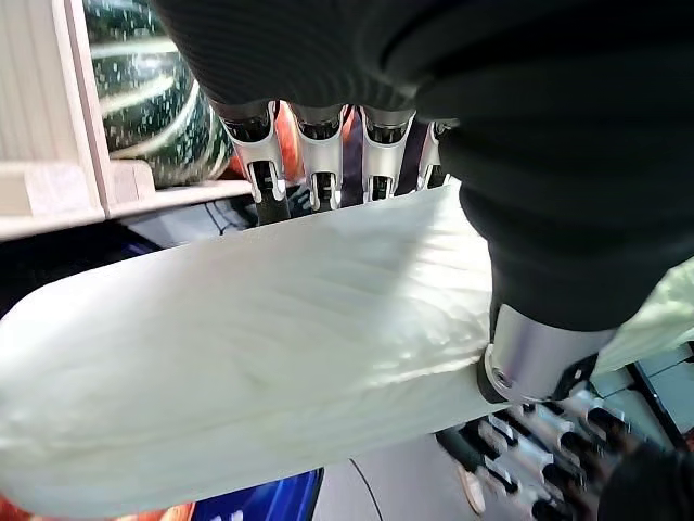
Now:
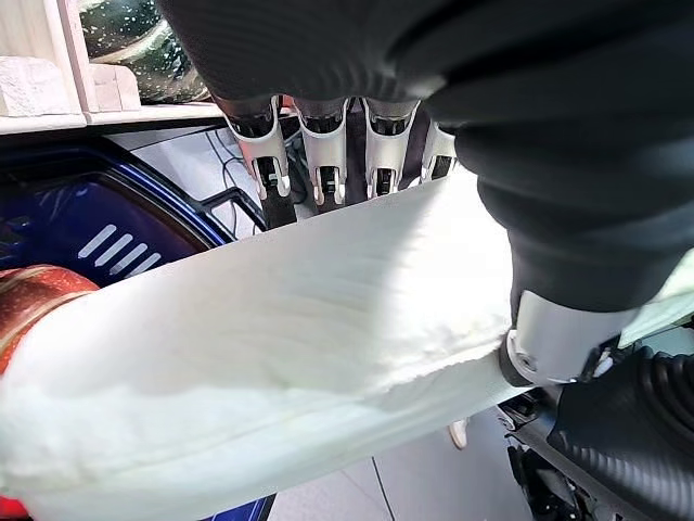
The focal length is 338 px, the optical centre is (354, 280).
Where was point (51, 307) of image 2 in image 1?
hidden
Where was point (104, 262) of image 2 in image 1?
hidden
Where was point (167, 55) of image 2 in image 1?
[180, 148]
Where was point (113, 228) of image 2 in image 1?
hidden
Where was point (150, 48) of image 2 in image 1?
[164, 144]
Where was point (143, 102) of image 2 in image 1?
[157, 189]
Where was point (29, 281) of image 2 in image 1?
hidden
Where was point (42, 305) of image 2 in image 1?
hidden
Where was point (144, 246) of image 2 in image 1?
hidden
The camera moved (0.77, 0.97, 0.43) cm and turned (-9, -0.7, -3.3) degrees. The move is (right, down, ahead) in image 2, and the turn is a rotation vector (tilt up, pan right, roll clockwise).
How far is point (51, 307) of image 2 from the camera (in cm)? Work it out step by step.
Same point in image 1: hidden, so can't triangulate
Depth by eye: about 25.8 cm
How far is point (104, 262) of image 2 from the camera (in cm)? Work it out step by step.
Same point in image 1: hidden, so can't triangulate
Depth by eye: about 35.0 cm
